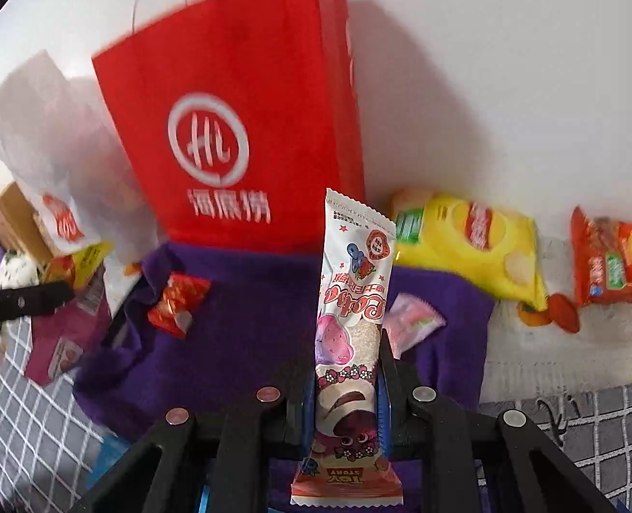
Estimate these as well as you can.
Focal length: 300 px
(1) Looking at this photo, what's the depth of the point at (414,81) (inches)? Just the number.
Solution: 9.3
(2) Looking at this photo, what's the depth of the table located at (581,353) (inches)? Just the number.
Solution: 7.5
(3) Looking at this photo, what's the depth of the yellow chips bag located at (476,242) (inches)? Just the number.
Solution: 10.1
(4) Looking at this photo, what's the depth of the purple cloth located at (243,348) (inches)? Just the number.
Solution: 10.0
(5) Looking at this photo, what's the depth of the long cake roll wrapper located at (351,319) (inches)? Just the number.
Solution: 4.0
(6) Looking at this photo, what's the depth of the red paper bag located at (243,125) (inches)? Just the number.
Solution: 7.9
